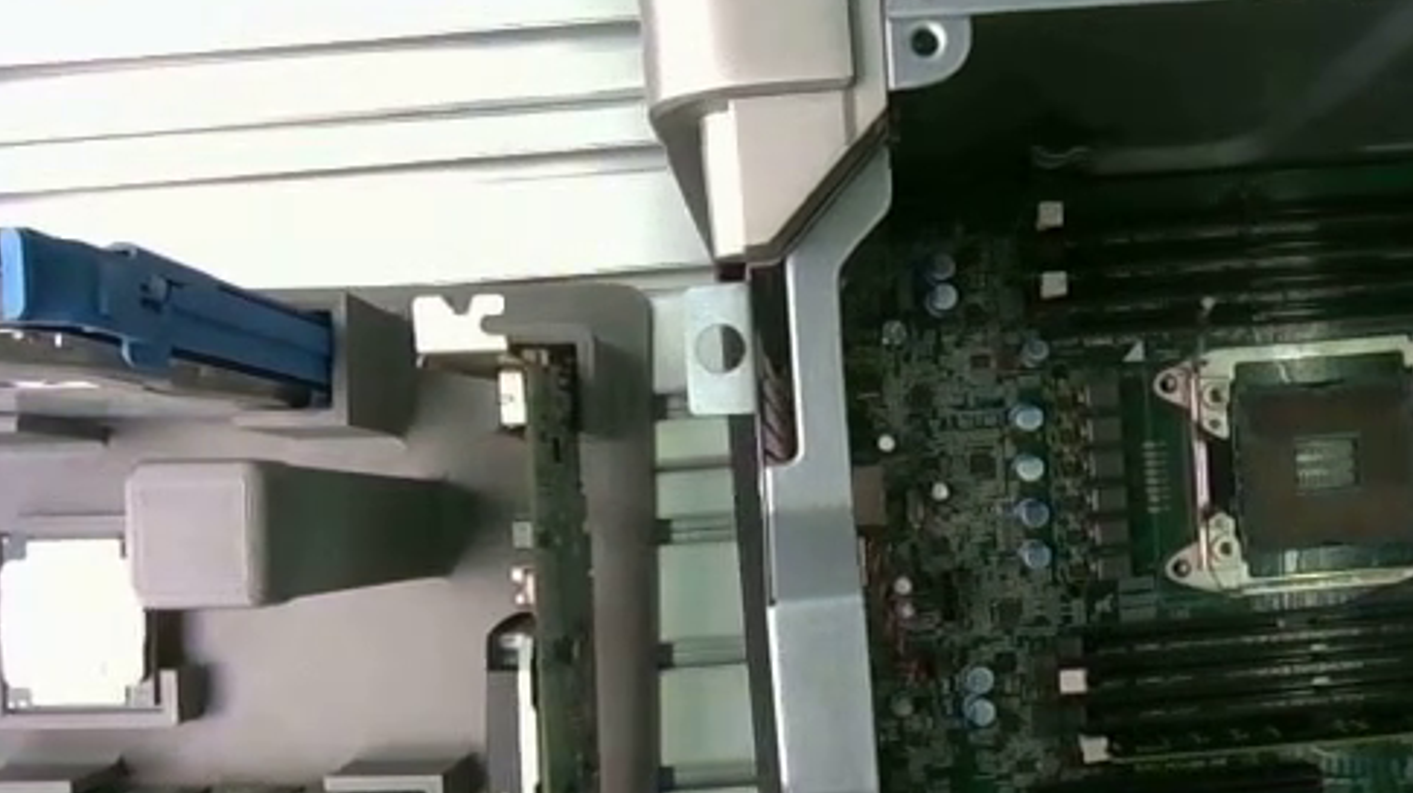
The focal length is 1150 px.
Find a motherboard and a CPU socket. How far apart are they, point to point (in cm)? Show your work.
Motherboard: pixel (1315, 517), depth ≈ 34.9 cm
CPU socket: pixel (1324, 444), depth ≈ 34.9 cm
Offset across the image ≈ 2.2 cm
Depth offset = 34.9 − 34.9 = 0.0 cm
Total distance = √(offset across the image² + depth offset²) = √(2.2² + 0.0²) = 2.2 cm
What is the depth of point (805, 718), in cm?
20.0
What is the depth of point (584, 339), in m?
0.322
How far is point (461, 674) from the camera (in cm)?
36.3
